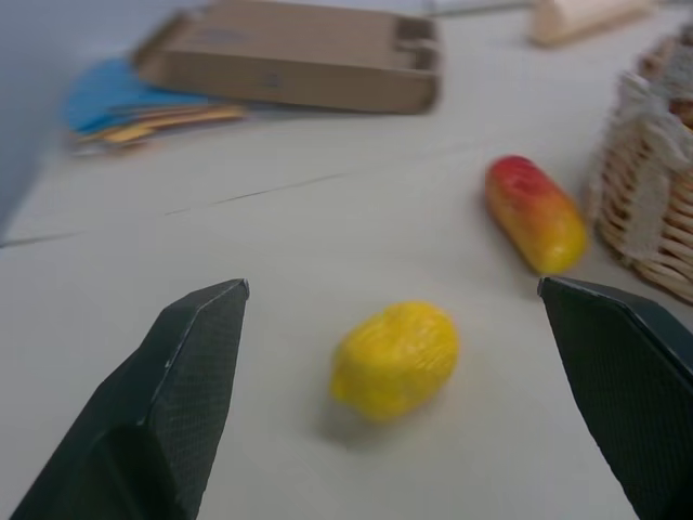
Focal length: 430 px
How much jaw opening does the lemon require (inches)? Digits only.
=> 1.9
Looking at the picture, what's the actual width of the mango seen at (533,210) (inches)? Digits only.
=> 1.9
How long is the lemon, as best you can tell (inches)? Digits only.
=> 2.8
which one is more distant the mango seen at (533,210) or the lemon
=> mango
distance from the lemon seen at (395,360) to the basket seen at (641,183) (inches)? Digits only.
=> 7.2
